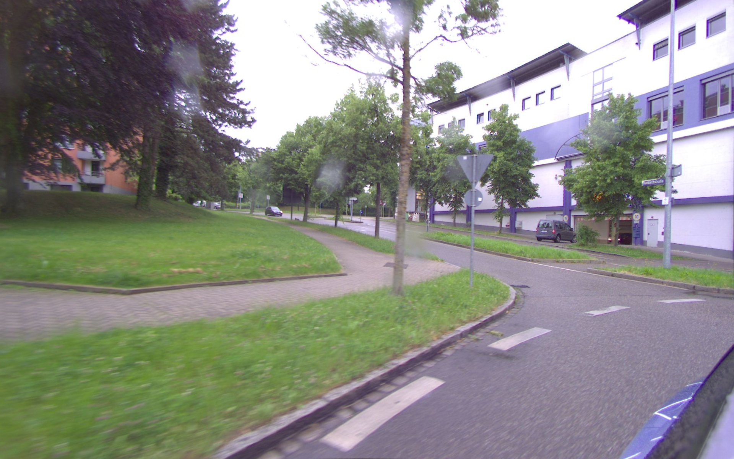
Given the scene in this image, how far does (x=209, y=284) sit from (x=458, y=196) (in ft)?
138

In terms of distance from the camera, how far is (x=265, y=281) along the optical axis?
309 inches

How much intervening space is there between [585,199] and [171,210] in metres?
29.1

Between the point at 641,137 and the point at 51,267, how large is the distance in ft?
103

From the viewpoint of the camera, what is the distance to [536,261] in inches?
645

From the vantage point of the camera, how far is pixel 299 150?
39.1 metres

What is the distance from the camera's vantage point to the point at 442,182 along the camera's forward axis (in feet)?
148

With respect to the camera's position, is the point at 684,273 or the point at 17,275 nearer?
the point at 17,275

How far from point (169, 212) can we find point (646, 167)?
30.3m

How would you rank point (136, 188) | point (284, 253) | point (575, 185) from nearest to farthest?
point (284, 253) < point (136, 188) < point (575, 185)

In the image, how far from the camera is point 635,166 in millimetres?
25152

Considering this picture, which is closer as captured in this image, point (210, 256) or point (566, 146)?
point (210, 256)

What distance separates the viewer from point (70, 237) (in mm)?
9618

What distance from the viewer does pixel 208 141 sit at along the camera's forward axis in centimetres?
2573

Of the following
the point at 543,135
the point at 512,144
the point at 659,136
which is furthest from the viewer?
the point at 543,135

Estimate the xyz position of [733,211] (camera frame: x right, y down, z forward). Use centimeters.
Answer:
(2472, -87, 2523)

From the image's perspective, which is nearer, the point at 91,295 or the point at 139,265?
the point at 91,295

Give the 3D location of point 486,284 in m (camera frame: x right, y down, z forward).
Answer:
(2.80, 1.27, 8.55)

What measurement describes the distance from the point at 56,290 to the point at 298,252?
18.4 ft

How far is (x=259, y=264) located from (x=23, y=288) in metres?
3.92

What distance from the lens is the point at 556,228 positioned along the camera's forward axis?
30679 mm

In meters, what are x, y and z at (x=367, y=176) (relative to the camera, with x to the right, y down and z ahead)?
(0.31, -2.44, 20.03)

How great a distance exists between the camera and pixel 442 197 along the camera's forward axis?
45.9 metres
